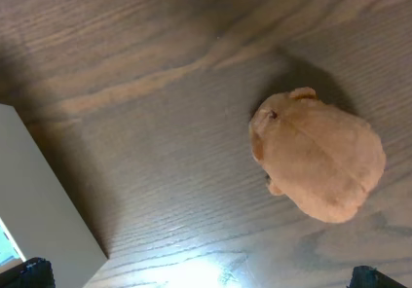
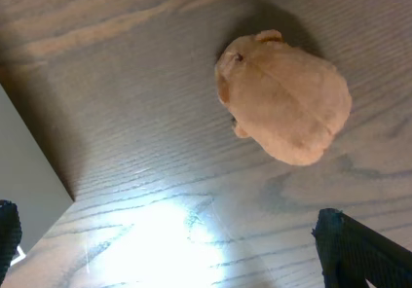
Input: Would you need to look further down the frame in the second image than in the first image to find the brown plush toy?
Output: No.
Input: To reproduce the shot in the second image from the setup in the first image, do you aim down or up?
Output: Down.
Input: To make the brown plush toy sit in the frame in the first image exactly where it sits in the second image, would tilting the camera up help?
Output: No.
